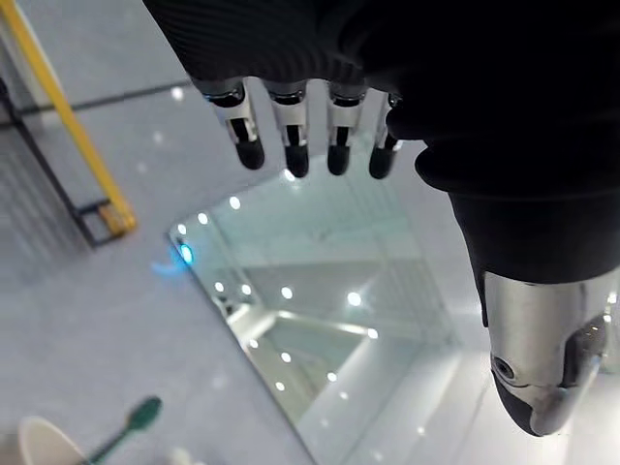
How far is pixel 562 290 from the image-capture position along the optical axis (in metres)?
0.096

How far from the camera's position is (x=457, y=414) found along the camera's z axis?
94.4 centimetres

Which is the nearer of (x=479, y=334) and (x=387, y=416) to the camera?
(x=387, y=416)

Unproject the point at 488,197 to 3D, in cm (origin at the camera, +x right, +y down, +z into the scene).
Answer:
(3.6, -0.9, 6.1)

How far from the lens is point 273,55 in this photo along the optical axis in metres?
0.067

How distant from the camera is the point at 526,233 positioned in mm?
77

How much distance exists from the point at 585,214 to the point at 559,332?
54 mm

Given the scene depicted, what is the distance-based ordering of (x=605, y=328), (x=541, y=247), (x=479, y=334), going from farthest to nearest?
(x=479, y=334) > (x=605, y=328) > (x=541, y=247)

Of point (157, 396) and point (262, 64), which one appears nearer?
point (262, 64)

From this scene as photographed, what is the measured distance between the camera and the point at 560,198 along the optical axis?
5.2 cm

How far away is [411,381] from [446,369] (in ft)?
0.627

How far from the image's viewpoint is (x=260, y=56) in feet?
0.225

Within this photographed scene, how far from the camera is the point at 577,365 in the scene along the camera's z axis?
115 mm

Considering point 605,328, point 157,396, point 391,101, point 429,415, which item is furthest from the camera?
point 429,415

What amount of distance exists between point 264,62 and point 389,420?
868mm

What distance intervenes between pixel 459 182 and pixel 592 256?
5.8 centimetres

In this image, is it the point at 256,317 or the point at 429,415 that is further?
the point at 429,415

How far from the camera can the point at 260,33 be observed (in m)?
0.060

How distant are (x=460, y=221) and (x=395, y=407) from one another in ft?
2.738

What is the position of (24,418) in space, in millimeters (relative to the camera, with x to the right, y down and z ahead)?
(-351, 211, 337)

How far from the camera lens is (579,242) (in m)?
0.083

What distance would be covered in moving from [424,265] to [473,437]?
58.4cm

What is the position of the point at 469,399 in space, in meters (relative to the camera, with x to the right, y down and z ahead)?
(0.525, 0.547, 1.002)
